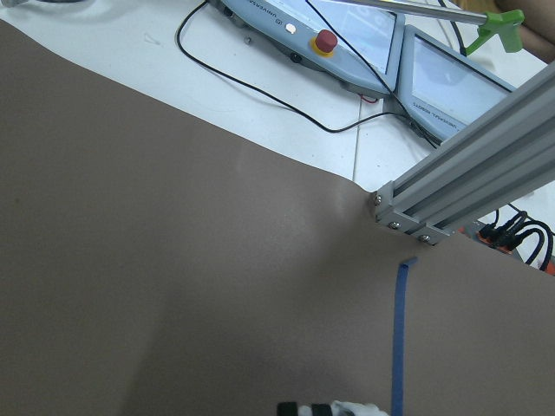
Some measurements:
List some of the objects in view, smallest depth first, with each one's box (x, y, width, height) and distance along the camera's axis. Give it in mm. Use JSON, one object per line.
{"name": "metal rod", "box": [375, 62, 180, 182], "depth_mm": 256}
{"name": "blue tape strip", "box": [391, 257, 26, 159], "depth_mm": 331}
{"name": "green plastic clamp", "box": [466, 10, 59, 45], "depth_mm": 684}

